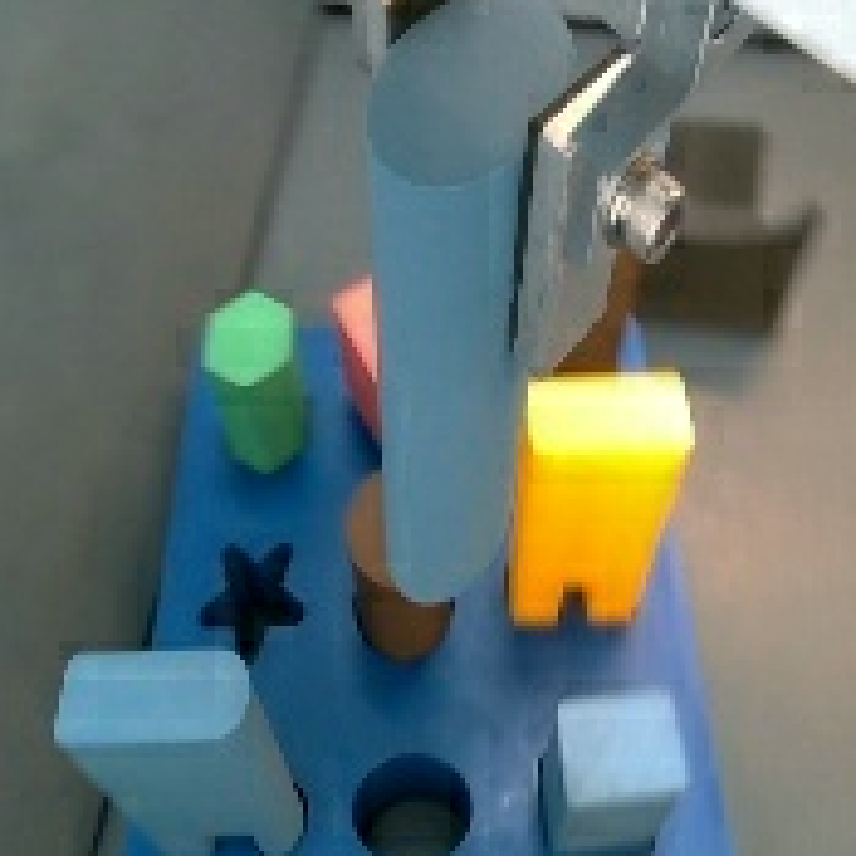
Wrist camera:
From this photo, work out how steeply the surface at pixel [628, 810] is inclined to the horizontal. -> 88 deg
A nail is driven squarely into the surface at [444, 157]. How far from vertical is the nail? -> 1 deg
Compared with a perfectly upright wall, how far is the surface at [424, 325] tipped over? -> 1 deg
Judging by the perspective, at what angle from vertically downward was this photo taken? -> 35 deg
